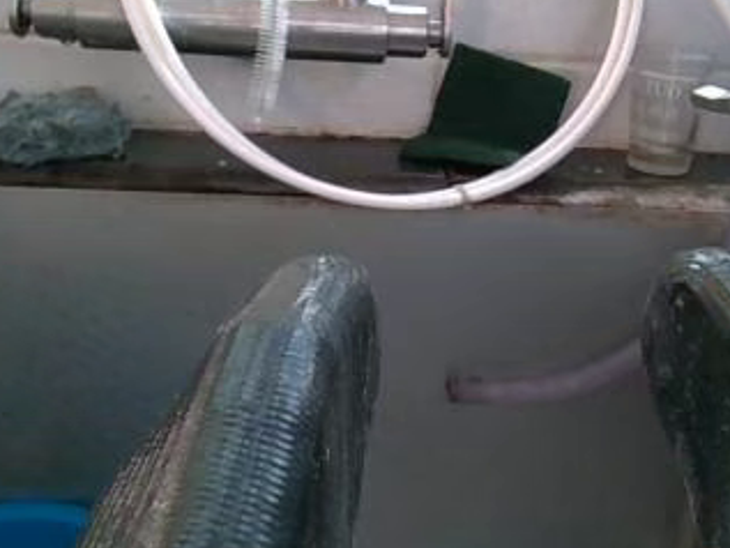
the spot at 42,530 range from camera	17.8in
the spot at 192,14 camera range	15.6in
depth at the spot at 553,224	16.5in
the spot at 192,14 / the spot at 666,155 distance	9.1in
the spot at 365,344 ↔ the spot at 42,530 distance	15.8in
